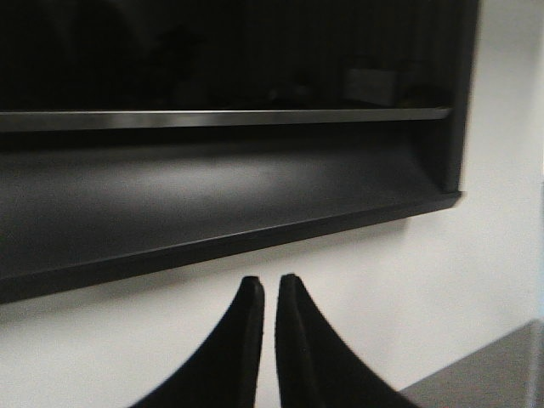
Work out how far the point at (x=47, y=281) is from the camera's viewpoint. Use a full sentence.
The scene depth at the point at (x=47, y=281) is 29.2 centimetres.

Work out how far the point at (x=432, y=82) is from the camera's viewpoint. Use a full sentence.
The scene depth at the point at (x=432, y=82) is 51.3 centimetres.

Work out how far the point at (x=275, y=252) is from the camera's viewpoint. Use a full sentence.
The scene depth at the point at (x=275, y=252) is 48.5 centimetres.

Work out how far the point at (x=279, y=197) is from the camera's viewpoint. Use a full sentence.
The scene depth at the point at (x=279, y=197) is 41.2 centimetres.

